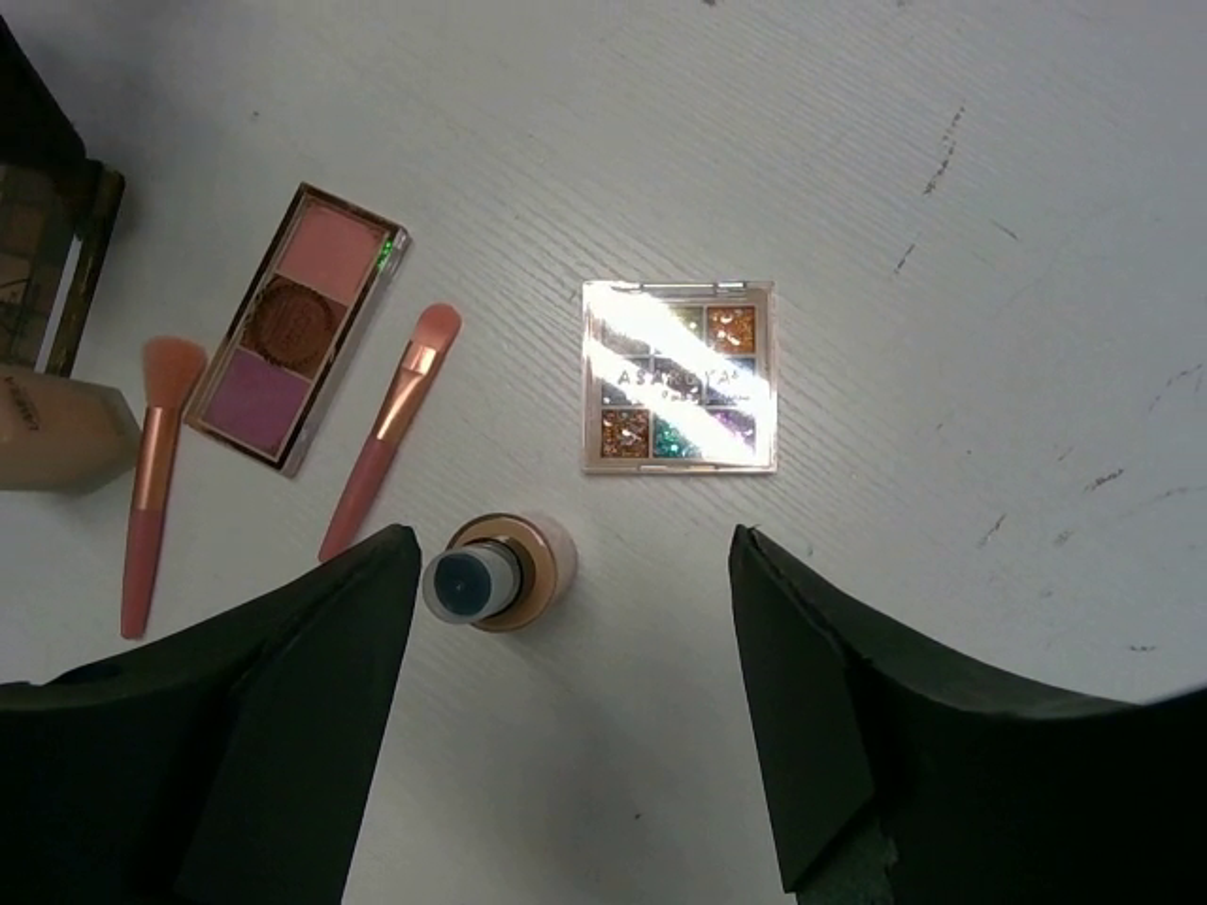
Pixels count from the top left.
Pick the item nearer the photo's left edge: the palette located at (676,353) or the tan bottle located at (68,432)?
the tan bottle

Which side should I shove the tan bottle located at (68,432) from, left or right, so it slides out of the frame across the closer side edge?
right

